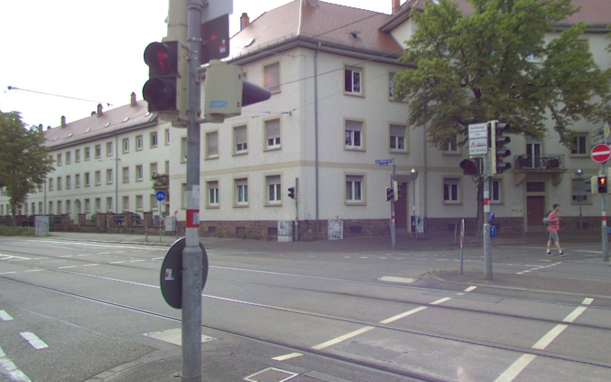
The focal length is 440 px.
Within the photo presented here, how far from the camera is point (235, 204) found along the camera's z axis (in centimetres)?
2655

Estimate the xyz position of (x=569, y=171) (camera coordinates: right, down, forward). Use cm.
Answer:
(1738, -124, 2837)

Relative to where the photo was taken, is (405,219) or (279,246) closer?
(279,246)

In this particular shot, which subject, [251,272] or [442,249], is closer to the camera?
[251,272]

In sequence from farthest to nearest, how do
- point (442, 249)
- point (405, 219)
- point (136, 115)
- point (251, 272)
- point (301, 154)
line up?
point (136, 115)
point (405, 219)
point (301, 154)
point (442, 249)
point (251, 272)

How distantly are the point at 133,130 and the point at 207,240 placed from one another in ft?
82.1

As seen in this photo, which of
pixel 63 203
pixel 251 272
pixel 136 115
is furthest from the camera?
pixel 63 203

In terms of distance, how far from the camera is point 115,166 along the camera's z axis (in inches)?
1913

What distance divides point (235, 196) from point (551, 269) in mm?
18604

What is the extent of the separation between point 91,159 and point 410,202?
40.9 m

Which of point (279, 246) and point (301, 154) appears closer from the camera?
point (279, 246)

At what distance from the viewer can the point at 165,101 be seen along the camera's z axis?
136 inches

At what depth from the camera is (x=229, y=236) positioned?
26558 millimetres

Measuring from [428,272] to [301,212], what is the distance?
13.0 metres

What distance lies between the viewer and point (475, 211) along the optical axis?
1078 inches

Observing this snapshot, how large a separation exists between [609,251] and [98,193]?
49.5 metres

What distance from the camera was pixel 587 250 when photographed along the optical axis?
17161 mm

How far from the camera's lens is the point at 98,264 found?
14120 millimetres

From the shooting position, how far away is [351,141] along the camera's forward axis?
81.8 ft

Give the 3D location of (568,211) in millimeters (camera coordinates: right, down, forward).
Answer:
(17270, 1280, 28218)

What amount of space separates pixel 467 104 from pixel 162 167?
1232 inches

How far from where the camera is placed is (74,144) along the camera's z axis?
54.7m

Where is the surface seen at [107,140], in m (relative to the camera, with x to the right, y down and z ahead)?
(-21.80, -5.42, 50.15)
